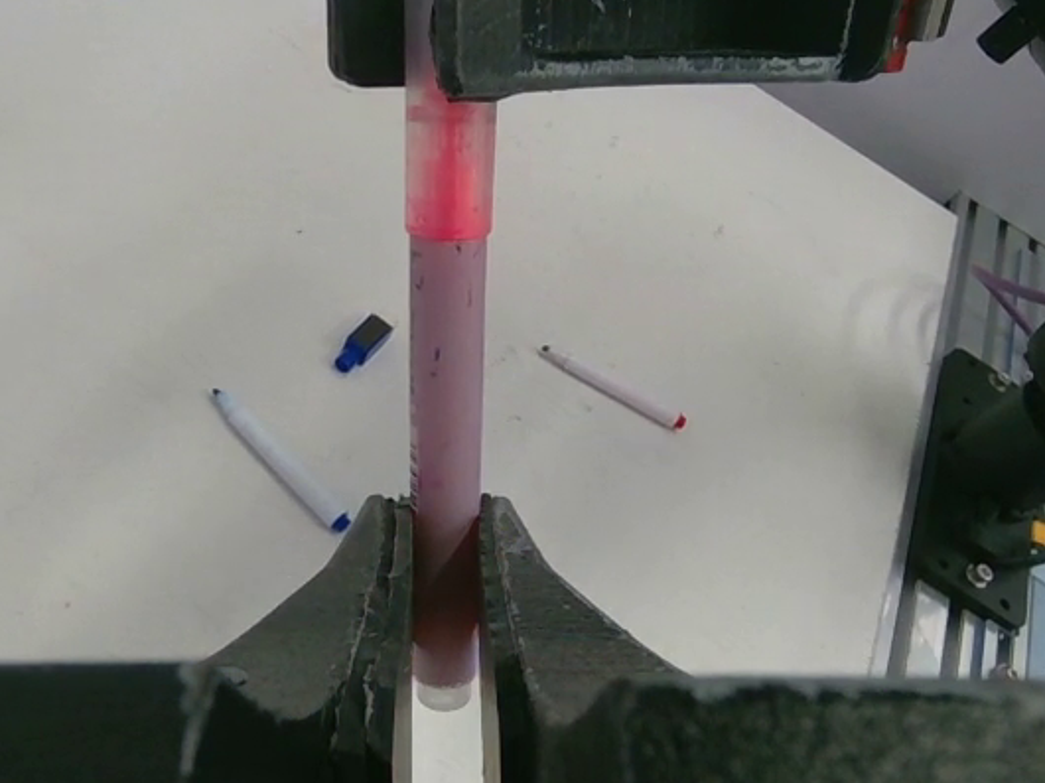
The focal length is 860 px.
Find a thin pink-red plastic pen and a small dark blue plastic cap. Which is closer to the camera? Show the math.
Thin pink-red plastic pen: pixel (444, 385), depth ≈ 12.8 cm
Small dark blue plastic cap: pixel (361, 346), depth ≈ 40.7 cm
Compare the depths: 12.8 < 40.7
Answer: thin pink-red plastic pen
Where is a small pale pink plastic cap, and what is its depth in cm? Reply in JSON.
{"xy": [450, 160], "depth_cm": 11.9}
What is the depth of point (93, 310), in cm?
38.4
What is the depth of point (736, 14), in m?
0.13
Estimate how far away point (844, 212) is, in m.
0.63
